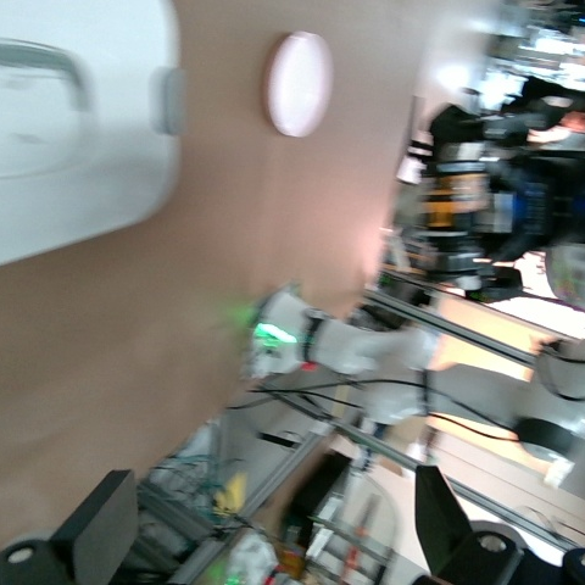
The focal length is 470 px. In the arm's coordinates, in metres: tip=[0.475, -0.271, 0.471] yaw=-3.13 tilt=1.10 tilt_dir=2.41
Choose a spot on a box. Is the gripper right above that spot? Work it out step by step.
Box: at (23, 134)
Spot straight below the gripper: left of the picture
Error right in the picture ~ 0.114 m
Error up in the picture ~ 0.010 m
Picture right, in the arm's axes = (cos(yaw), sin(yaw)) = (cos(-3.13), sin(-3.13)) = (-1.000, -0.012)
Picture up, in the arm's axes = (-sin(yaw), cos(yaw)) = (0.012, -1.000)
Move = error right * picture right + error up * picture up = 0.114 * (-1.000, -0.012) + 0.010 * (0.012, -1.000) = (-0.114, -0.011) m
Goal = tip + move = (0.475, -0.271) + (-0.114, -0.011) = (0.361, -0.282) m
Length of the move = sqrt((-0.114)**2 + (-0.011)**2) = 0.115 m
Lined up (within 0.02 m)? 0.115 >= 0.02, so no
